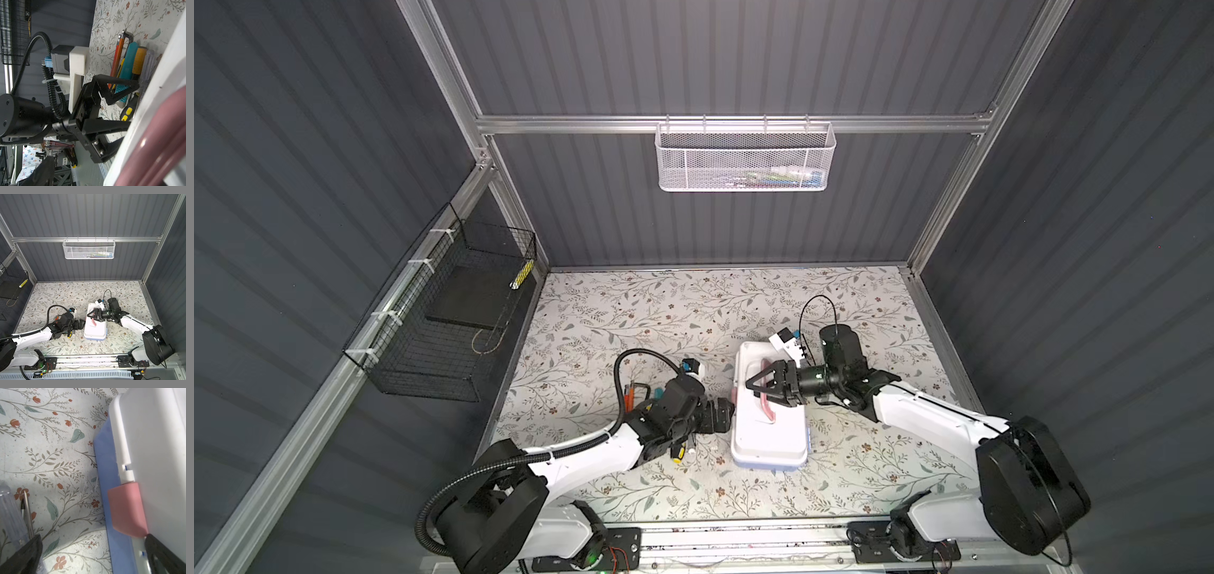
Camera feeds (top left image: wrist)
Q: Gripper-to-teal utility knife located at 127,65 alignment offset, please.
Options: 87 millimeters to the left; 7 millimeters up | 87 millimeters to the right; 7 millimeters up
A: 87 millimeters to the right; 7 millimeters up
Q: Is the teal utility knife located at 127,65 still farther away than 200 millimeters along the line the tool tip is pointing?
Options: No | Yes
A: Yes
